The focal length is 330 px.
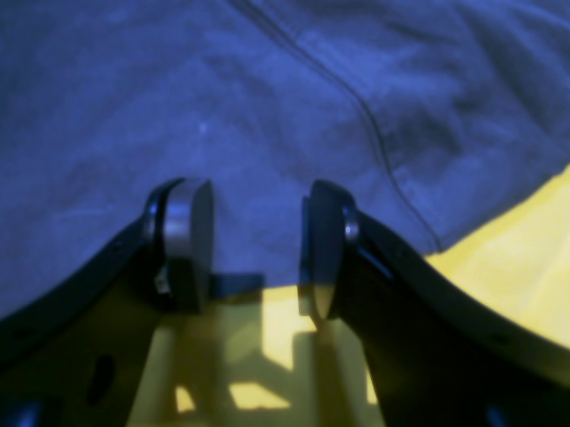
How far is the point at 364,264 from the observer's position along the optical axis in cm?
8.3

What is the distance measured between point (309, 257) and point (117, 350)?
76 mm

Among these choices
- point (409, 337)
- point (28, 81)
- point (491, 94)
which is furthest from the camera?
point (491, 94)

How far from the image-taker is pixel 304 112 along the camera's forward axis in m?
0.13

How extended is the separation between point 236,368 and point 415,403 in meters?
0.07

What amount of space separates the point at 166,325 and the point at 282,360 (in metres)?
0.05

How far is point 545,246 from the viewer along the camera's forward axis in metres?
0.16

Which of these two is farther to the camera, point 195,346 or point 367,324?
point 195,346

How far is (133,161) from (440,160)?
117 mm

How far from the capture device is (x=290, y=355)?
0.13 m

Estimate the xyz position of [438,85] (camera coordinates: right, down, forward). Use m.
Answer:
(0.061, -0.051, 0.136)

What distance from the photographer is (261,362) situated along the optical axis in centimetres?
12.4

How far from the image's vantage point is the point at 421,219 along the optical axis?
5.11 inches

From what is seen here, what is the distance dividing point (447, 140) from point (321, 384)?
0.11 metres

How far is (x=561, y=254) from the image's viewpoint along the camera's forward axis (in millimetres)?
167

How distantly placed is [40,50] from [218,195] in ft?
0.26

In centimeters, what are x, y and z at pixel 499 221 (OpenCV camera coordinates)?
(9.6, 0.4, 15.6)

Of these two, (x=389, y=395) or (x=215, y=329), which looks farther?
(x=215, y=329)

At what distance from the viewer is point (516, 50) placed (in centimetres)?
14.4

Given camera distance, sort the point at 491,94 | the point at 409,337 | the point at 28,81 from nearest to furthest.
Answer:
the point at 409,337
the point at 28,81
the point at 491,94

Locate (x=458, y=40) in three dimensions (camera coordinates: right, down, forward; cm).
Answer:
(7.3, -7.3, 14.4)

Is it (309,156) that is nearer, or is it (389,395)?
(389,395)

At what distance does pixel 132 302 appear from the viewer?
0.243ft
